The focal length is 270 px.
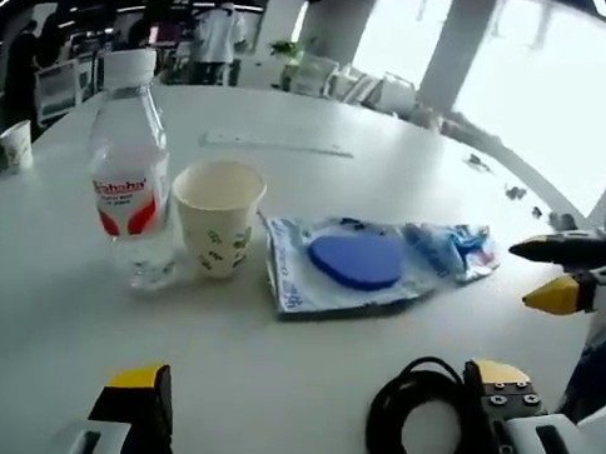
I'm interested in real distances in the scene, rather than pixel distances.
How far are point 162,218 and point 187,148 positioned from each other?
29.6cm

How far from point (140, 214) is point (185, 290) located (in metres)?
0.084

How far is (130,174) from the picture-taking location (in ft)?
0.415

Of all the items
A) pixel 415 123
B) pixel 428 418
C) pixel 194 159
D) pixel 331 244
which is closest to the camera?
pixel 428 418

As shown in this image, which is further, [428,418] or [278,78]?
[278,78]

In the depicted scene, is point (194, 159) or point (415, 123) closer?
point (194, 159)

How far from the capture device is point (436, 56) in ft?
8.013

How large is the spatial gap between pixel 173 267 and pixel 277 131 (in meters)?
0.419

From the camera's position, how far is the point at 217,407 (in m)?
0.137

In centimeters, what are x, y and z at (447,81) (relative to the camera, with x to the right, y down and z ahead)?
(160.7, -170.6, 237.5)

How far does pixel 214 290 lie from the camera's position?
0.689 ft

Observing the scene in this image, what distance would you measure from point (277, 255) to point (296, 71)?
330.0 cm

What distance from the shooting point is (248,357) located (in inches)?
6.79

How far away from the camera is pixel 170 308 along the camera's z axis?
18.6cm

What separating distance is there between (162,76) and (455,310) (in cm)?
308.8

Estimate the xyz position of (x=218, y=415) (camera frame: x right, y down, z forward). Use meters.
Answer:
(-0.056, 0.119, 0.132)

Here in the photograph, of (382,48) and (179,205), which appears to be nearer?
(179,205)

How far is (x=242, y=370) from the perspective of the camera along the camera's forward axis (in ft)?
0.533

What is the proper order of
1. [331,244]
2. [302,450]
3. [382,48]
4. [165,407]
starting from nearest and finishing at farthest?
1. [165,407]
2. [302,450]
3. [331,244]
4. [382,48]

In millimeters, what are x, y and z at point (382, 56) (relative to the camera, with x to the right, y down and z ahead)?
(1191, -2684, 3391)

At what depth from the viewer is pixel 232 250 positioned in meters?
0.200

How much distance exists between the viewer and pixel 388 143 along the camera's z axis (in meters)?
0.720

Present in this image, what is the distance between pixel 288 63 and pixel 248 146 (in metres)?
3.154
